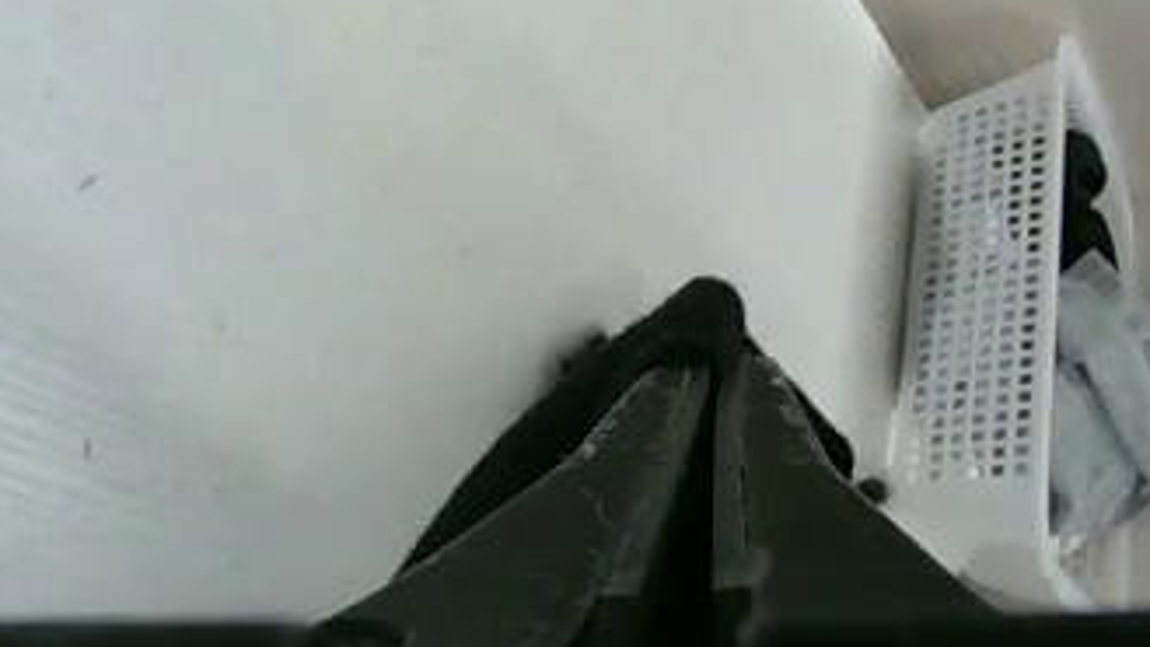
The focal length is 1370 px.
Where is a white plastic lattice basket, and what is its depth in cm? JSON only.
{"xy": [969, 449], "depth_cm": 77.4}
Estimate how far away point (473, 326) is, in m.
0.47
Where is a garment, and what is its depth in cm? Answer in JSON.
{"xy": [1109, 396], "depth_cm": 88.5}
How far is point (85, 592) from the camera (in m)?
0.32
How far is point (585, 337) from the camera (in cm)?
52.9
